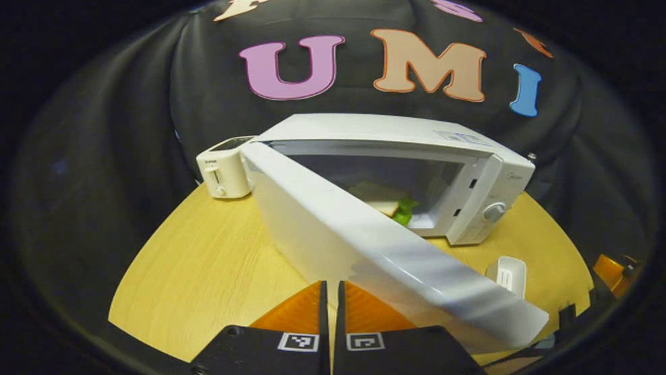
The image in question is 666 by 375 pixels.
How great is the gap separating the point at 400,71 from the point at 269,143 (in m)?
0.47

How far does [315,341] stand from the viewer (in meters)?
0.07

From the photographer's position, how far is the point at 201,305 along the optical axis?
10.11 inches

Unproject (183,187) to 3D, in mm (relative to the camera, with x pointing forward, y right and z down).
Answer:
(742, -621, -19)

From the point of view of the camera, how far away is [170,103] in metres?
0.56

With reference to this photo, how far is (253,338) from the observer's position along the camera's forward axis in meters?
0.06

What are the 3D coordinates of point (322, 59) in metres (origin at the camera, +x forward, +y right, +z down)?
(0.497, -0.029, -0.407)

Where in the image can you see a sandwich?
(385, 203)

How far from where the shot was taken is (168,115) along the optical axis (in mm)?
568

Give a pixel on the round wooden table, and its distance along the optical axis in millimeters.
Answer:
(207, 278), 310 millimeters

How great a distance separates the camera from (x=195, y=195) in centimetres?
58.0

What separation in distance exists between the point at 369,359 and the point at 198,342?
0.32 meters

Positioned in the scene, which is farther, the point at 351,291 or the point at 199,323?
the point at 199,323

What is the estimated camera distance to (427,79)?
1.636ft

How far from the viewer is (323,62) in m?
0.50

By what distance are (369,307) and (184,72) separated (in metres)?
0.88

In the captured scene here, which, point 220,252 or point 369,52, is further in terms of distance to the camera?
point 369,52

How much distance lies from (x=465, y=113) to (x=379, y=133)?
0.48 metres

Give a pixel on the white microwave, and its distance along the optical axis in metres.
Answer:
(442, 143), 0.252 metres

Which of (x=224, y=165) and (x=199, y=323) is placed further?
(x=224, y=165)

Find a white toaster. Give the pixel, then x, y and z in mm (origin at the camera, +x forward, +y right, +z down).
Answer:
(225, 167), at (488, -267, -62)
